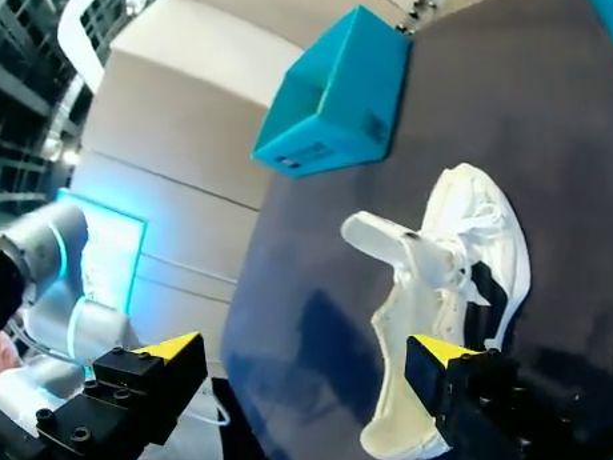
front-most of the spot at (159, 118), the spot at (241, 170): the spot at (159, 118)
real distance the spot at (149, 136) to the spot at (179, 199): 0.48 metres
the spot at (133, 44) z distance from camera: 1.19 metres
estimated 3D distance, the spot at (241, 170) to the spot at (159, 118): 0.67 metres
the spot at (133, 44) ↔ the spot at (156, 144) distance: 0.70 metres
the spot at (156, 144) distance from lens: 1.58 metres
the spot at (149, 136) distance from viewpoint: 1.54 metres
